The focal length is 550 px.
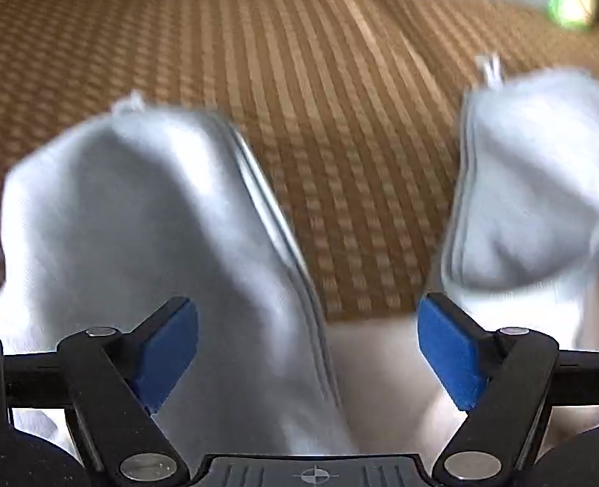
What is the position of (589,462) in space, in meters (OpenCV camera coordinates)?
(0.037, 0.029, 0.060)

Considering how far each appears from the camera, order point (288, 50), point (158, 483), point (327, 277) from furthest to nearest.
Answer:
1. point (288, 50)
2. point (327, 277)
3. point (158, 483)

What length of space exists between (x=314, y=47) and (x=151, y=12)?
0.171 m

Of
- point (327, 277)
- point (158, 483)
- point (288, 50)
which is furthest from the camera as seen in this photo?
point (288, 50)

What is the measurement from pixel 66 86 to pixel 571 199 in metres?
0.411

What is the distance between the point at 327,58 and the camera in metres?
0.458

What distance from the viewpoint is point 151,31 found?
0.474 m

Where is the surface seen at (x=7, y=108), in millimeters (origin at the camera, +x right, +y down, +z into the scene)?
(-244, -105, 401)

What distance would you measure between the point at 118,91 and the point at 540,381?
16.29 inches

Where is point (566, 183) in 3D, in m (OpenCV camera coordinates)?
(0.200, -0.041, 0.378)

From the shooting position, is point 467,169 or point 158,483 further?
point 467,169

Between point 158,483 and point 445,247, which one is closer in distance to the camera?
point 158,483

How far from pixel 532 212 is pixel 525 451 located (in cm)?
32.4

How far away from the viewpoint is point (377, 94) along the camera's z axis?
43.2 centimetres

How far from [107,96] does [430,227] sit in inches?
10.72

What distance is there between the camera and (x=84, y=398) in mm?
80

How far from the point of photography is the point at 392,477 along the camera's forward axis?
0.207ft

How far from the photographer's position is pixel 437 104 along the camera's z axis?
43.7cm

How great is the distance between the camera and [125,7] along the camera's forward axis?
498 millimetres

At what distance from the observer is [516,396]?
79mm

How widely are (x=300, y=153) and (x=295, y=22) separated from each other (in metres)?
0.172

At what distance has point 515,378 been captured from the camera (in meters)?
0.085

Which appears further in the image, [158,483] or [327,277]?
[327,277]
